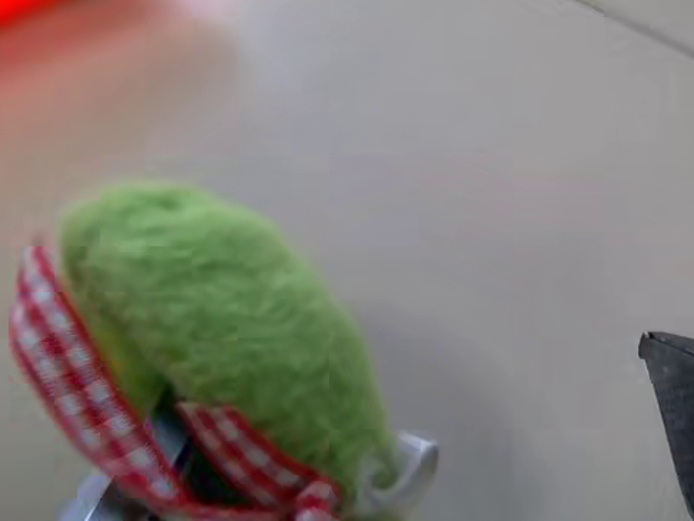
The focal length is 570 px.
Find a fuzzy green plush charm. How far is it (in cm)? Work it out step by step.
Location: (181, 294)
Edge pixels: (132, 496), (359, 336)
Apparent size = sqrt((359 - 132)**2 + (496 - 336)**2) = 278 px
Real size ~ 3.7 cm
Distance = focal length * real size / apparent size = 570 * 3.7 / 278 = 7.6 cm
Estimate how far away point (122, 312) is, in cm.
7.0
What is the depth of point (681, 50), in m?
0.22
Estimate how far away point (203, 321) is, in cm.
7.1
